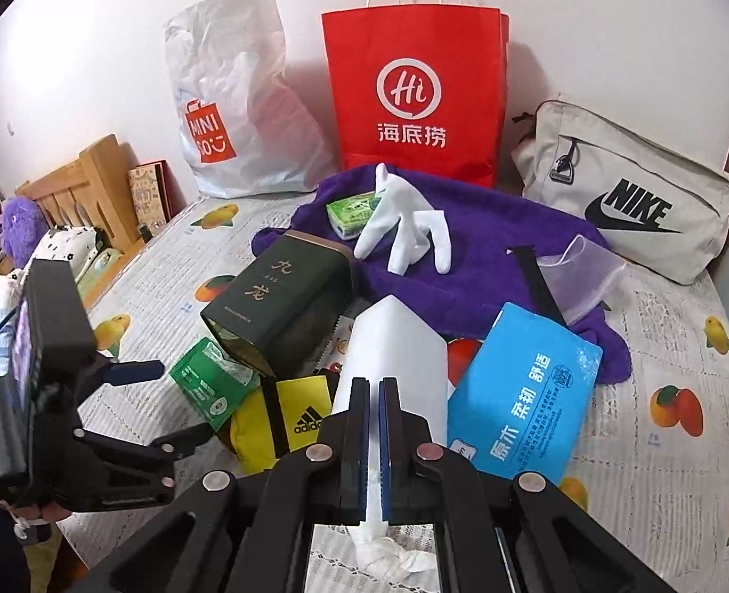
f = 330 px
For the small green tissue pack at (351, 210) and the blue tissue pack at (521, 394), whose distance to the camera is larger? The more distant is the small green tissue pack.
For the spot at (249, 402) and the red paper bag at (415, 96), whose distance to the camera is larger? The more distant is the red paper bag at (415, 96).
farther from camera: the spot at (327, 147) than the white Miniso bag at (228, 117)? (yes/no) Yes
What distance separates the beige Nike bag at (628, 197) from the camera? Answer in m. It's about 0.292 metres away.
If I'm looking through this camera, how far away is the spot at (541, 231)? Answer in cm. Approximately 35.8 centimetres.
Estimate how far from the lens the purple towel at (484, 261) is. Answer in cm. It's about 34.1 centimetres away.
